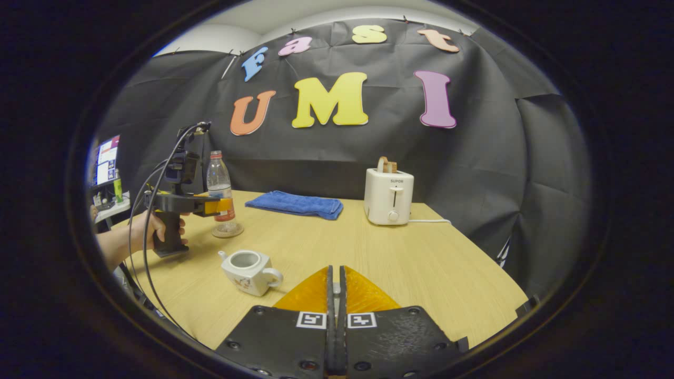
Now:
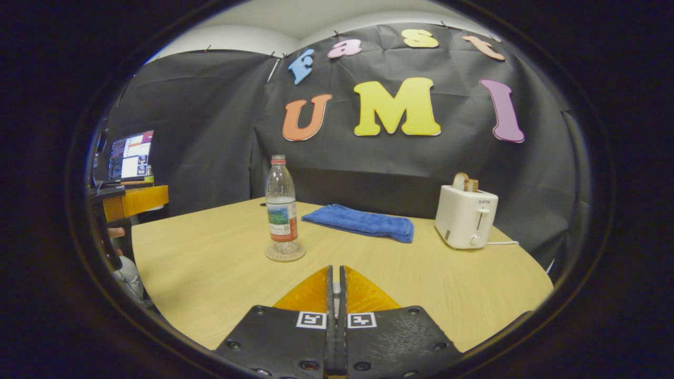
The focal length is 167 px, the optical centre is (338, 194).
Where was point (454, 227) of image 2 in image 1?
[372, 204]
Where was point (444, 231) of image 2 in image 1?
[366, 210]
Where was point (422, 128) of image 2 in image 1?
[350, 118]
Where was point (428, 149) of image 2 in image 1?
[356, 137]
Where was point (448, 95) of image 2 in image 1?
[380, 87]
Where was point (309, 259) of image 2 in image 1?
[245, 235]
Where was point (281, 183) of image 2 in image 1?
[218, 173]
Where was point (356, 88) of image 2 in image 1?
[296, 84]
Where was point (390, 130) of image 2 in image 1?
[323, 122]
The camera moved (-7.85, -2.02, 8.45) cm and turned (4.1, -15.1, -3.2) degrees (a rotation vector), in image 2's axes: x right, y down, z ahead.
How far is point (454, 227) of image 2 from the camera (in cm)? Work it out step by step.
Match in image 1: (372, 204)
Lens distortion: too large to triangulate
Estimated depth ≈ 34.4 cm
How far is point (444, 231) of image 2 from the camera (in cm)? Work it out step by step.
Match in image 1: (366, 210)
Lens distortion: too large to triangulate
Estimated depth ≈ 40.8 cm
